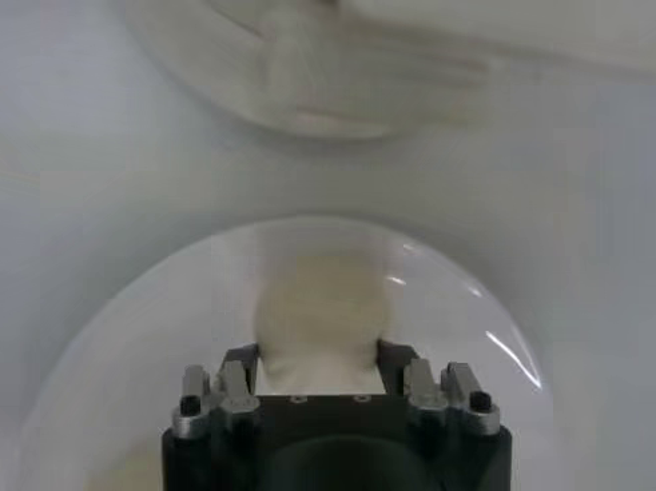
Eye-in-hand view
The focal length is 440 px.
true distance the spot at pixel (54,380) to the spot at pixel (10,167) (cm) = 12.2
depth of the spot at pixel (536,359) (cm) = 28.8
3D dist the spot at pixel (155,159) to the spot at pixel (527,355) (cm) = 26.0
the spot at pixel (291,79) camera distance (cm) = 27.9
